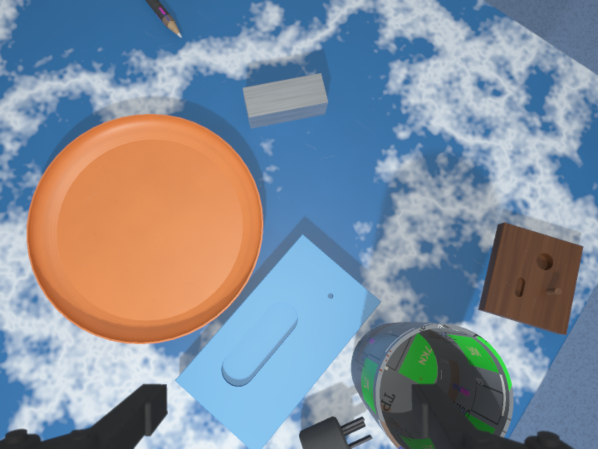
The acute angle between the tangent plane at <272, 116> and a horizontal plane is 89°.
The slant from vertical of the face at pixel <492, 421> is 0°.
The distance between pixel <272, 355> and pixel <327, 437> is 65 millimeters.
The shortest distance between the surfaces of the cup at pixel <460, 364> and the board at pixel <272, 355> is 7 millimeters.
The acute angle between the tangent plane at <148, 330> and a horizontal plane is 24°.
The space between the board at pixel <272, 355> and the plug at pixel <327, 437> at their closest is 13 millimeters.
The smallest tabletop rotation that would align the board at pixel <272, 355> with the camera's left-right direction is 49°.
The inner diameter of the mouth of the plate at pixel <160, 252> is 165 millimeters.
